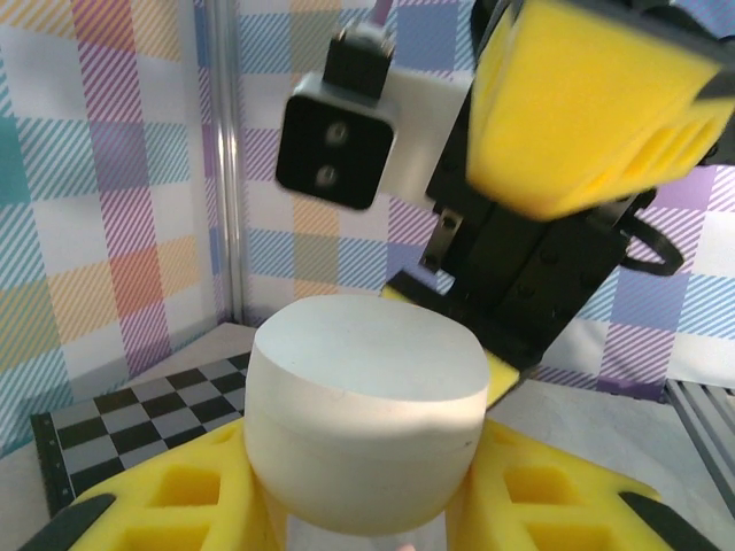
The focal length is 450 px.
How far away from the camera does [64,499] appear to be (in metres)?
0.366

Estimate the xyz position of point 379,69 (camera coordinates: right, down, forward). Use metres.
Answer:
(0.006, -0.071, 0.154)

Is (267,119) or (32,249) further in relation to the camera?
(267,119)

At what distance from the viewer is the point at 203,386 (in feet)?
1.760

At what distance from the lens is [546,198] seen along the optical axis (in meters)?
0.070

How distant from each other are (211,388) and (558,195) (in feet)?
1.727

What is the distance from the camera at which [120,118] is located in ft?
1.940

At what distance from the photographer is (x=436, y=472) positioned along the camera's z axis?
62 millimetres

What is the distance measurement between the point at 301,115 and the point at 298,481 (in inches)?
5.06

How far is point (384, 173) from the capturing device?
6.99 inches

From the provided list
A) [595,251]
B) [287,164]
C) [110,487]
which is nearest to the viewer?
[110,487]

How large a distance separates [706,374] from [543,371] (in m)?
0.220

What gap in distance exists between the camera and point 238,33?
74.0 cm

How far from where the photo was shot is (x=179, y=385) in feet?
1.764

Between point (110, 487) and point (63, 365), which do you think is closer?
point (110, 487)

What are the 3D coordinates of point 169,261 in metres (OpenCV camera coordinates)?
(-0.303, -0.025, 0.712)

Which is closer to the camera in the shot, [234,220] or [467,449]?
[467,449]

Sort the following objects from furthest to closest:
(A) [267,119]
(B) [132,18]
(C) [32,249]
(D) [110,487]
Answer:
(A) [267,119]
(B) [132,18]
(C) [32,249]
(D) [110,487]

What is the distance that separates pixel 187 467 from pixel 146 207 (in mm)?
667

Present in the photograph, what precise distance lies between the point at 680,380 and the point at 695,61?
74.9 centimetres

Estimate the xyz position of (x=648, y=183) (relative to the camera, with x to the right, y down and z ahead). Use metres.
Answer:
(0.055, -0.018, 0.085)

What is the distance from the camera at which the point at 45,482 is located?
0.383m
